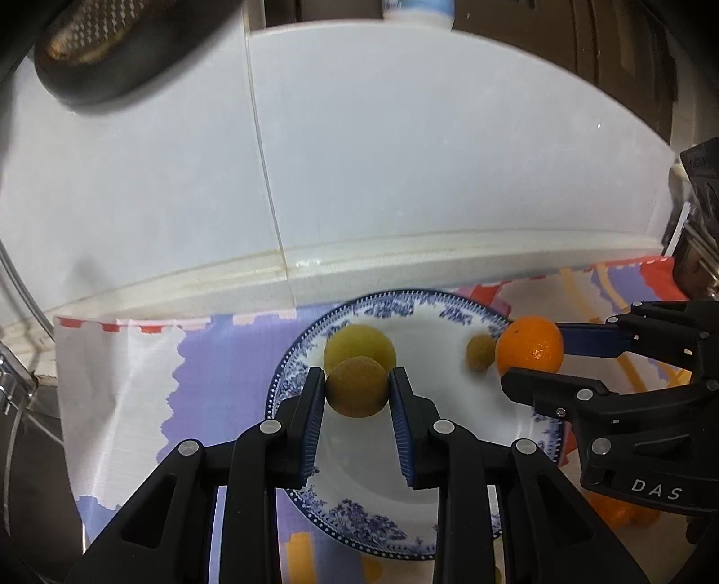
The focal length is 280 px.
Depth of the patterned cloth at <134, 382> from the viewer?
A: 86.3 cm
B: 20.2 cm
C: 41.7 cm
B

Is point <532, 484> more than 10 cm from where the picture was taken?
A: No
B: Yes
A

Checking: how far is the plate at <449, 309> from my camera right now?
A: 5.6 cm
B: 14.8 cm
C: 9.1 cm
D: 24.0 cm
D

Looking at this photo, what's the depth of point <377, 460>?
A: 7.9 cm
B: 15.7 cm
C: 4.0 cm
B

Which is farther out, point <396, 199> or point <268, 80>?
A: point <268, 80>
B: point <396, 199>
B

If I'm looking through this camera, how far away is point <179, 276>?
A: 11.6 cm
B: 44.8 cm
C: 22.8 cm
C

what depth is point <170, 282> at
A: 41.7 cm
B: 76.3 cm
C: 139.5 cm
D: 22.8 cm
D

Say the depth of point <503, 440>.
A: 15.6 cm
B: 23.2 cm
A

